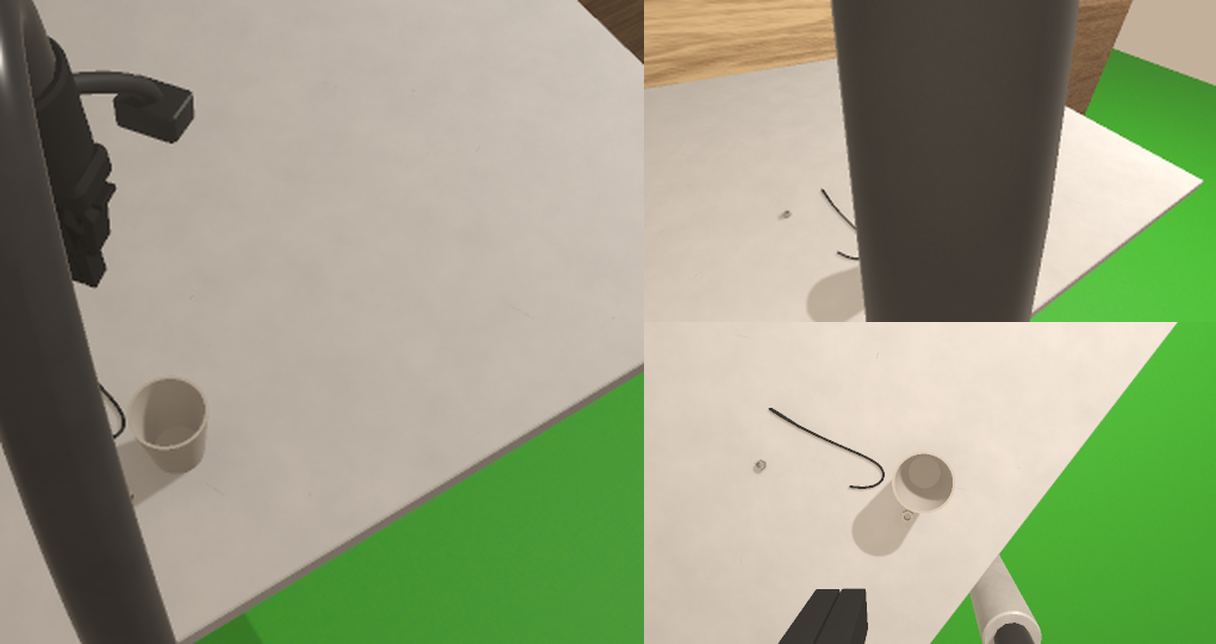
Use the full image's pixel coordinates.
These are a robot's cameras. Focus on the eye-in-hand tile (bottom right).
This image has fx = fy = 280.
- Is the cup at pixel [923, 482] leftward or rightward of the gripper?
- right
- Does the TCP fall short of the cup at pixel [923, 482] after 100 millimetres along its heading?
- yes
